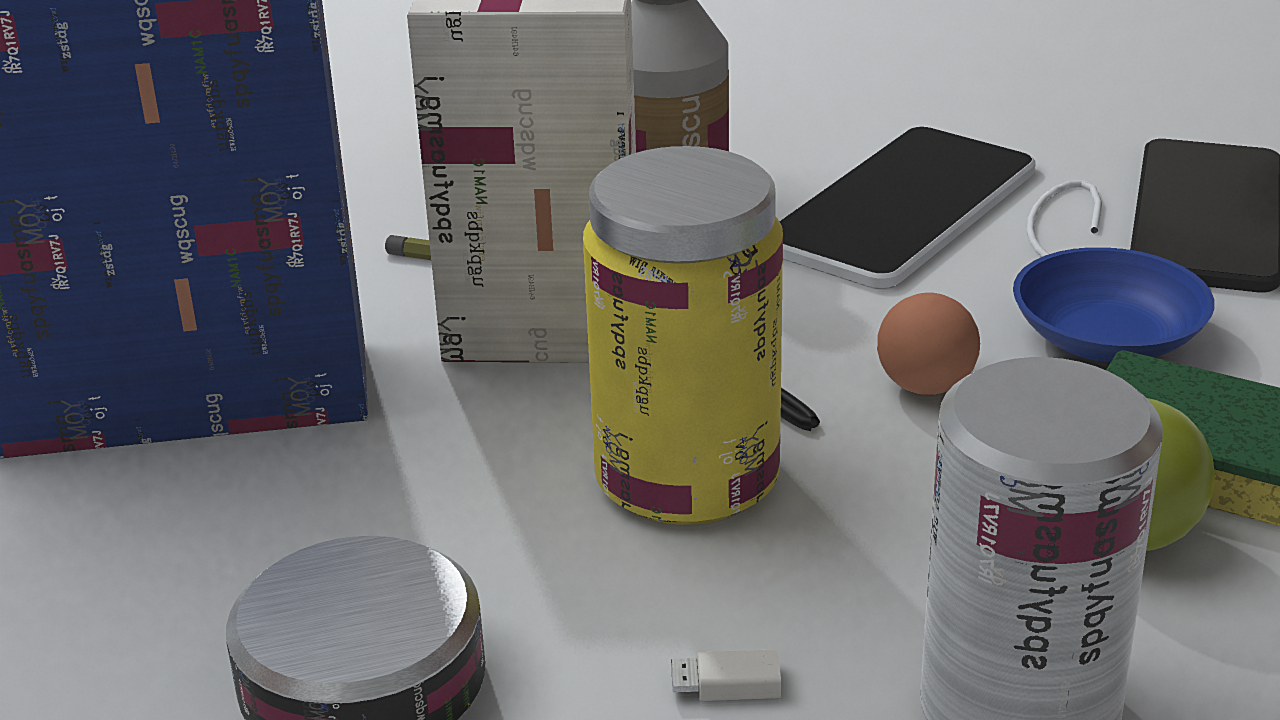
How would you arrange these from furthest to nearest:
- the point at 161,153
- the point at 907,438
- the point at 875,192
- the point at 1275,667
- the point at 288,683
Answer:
the point at 875,192 → the point at 907,438 → the point at 161,153 → the point at 1275,667 → the point at 288,683

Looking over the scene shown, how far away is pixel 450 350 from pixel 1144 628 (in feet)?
1.05

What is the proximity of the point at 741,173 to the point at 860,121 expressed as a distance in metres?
0.36

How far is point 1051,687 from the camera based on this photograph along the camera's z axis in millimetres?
581

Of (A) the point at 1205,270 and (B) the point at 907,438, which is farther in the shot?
(A) the point at 1205,270

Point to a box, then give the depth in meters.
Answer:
(517, 164), 0.774 meters

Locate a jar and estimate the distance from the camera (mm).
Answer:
(684,332), 670 mm

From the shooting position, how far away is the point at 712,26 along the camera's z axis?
34.72 inches

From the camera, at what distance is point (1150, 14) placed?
1.14m

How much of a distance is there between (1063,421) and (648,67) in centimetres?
36.5

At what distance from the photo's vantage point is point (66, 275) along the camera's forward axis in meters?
0.73

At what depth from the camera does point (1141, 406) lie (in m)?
0.56

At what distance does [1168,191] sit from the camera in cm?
92.9

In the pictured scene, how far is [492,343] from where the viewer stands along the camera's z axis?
0.82m

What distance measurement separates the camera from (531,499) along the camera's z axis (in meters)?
0.74

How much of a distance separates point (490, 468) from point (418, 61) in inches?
6.52

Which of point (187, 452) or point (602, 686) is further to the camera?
point (187, 452)

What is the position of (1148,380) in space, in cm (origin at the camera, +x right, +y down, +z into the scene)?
(20.4, 0.8, 75.5)

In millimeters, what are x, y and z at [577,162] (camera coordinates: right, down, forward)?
(-26, -81, 772)
